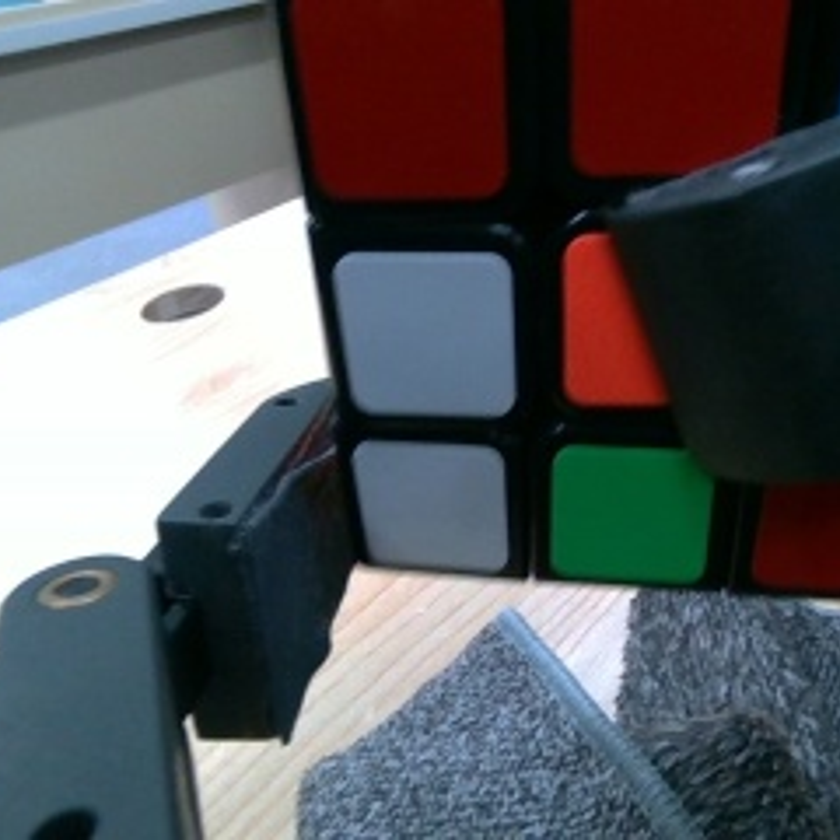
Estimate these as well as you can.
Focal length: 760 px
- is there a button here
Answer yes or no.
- no
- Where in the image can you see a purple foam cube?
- not in the image
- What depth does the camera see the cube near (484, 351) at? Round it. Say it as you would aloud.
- seven centimetres
